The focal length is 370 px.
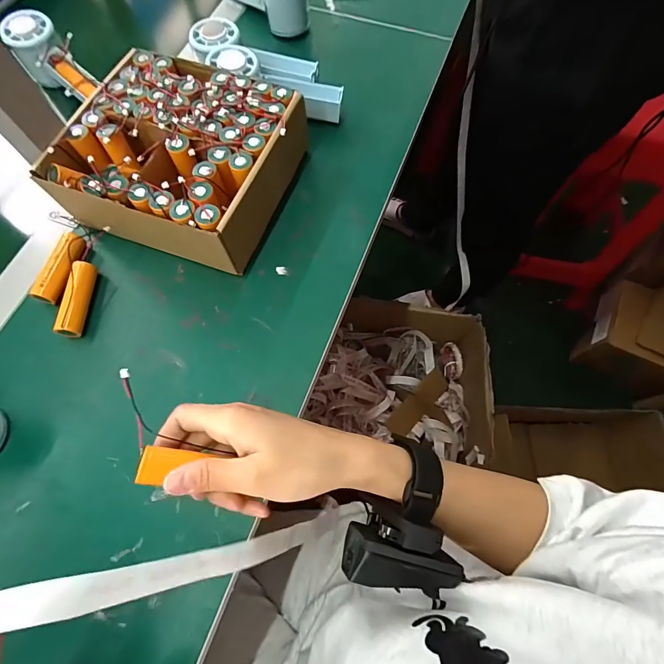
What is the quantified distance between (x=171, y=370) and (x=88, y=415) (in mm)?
81

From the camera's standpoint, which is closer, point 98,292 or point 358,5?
point 98,292

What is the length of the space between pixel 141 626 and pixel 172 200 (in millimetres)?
335

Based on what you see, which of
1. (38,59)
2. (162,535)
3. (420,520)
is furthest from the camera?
(38,59)

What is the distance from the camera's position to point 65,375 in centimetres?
34.1

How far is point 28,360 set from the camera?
13.61 inches

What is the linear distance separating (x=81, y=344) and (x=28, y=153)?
0.183m

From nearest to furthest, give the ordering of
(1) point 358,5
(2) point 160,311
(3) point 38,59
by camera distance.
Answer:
(2) point 160,311 → (3) point 38,59 → (1) point 358,5

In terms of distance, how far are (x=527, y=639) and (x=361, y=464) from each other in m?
0.116

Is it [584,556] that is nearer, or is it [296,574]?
[584,556]

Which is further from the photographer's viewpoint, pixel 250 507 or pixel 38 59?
pixel 38 59

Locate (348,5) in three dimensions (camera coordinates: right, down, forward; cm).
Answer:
(2.4, -47.4, 54.3)

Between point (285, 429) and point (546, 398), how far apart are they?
1.149 metres

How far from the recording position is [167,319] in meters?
0.358

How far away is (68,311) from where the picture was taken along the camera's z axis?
0.345m

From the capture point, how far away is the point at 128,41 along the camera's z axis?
1.081 m

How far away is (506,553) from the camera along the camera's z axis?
0.250 meters

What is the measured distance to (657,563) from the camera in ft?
0.543

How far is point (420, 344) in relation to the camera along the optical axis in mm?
900

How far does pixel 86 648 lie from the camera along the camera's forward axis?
0.269m

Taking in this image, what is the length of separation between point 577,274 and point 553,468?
0.547 m

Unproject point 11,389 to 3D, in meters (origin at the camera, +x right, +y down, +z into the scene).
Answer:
(-0.291, 0.053, 0.339)

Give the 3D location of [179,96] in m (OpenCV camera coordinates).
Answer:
(-0.150, -0.231, 0.366)
